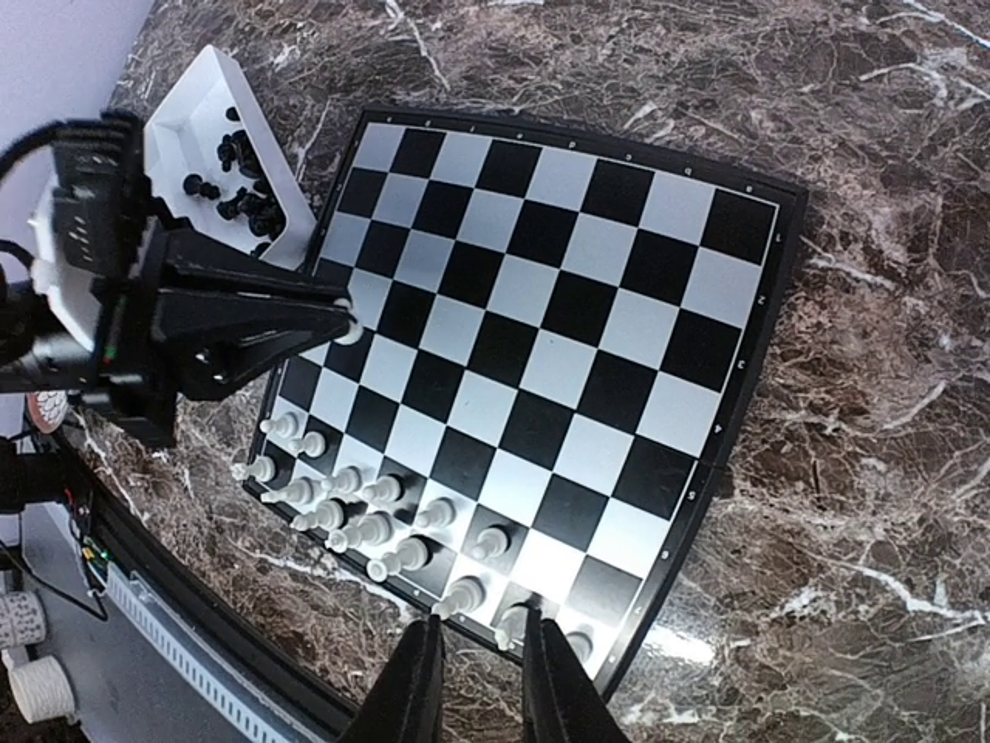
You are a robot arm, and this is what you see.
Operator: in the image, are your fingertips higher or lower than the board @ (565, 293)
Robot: Lower
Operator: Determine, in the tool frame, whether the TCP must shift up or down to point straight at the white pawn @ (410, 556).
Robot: Down
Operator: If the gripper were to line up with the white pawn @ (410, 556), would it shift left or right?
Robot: Left
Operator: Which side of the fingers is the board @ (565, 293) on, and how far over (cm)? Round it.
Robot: 4 centimetres to the right
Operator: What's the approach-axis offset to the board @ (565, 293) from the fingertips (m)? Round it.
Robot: ~0.19 metres
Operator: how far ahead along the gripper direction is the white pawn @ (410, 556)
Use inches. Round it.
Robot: ~6 inches
